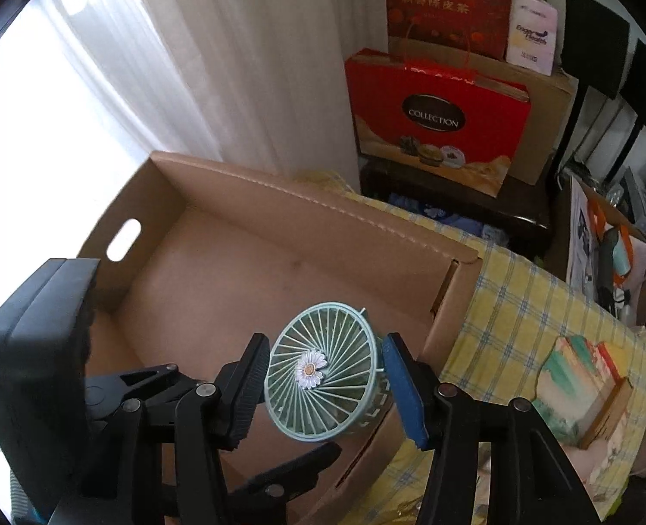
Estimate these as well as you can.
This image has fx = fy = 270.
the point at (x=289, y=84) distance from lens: 0.271 metres
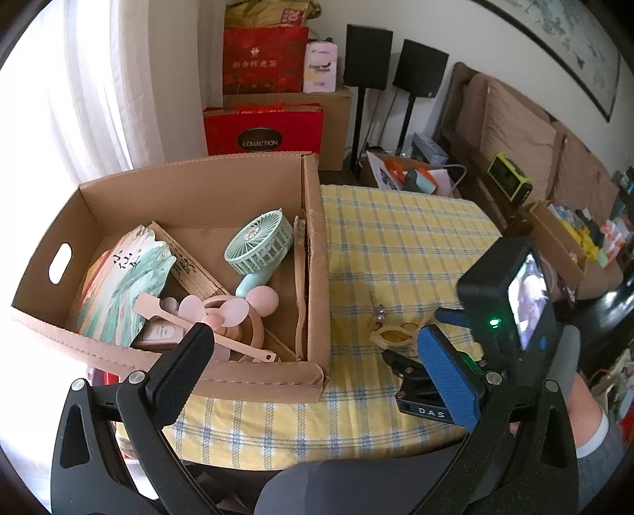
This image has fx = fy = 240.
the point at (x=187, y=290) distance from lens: 0.252 metres
